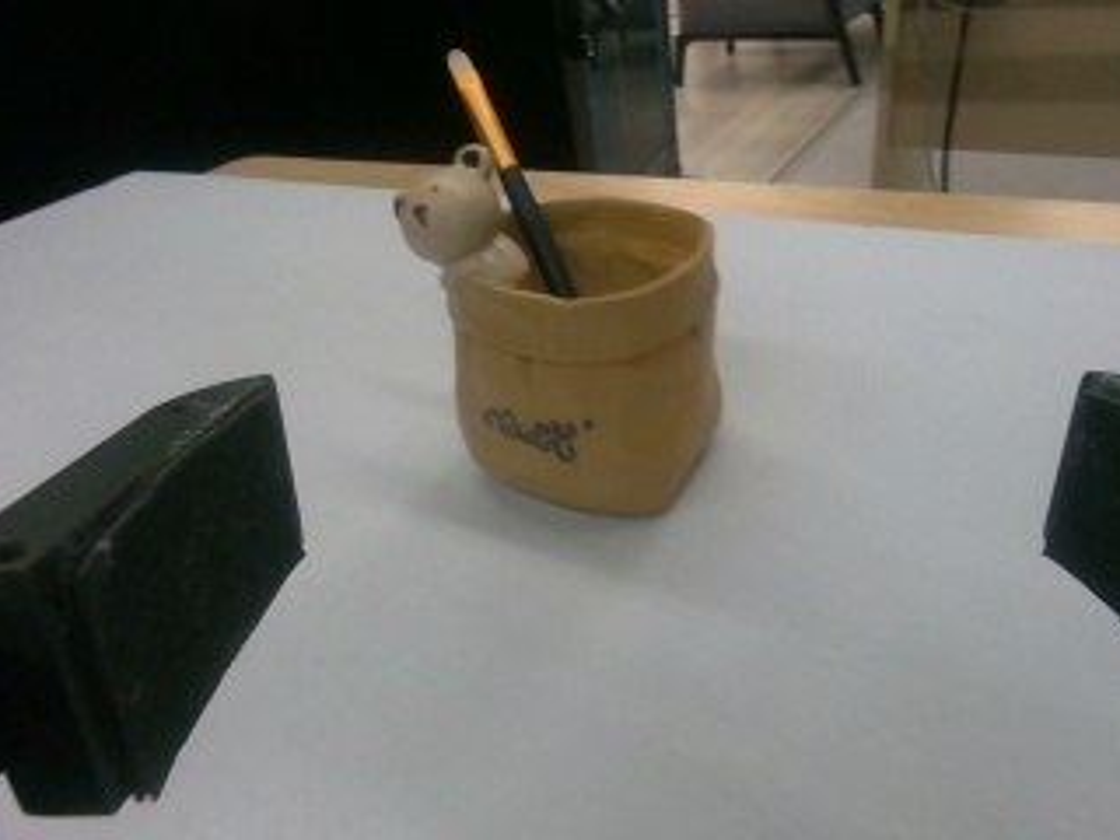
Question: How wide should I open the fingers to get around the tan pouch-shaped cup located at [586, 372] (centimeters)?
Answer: 7.5 cm

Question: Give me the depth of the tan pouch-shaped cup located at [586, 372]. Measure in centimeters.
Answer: 20.3 cm from the camera.

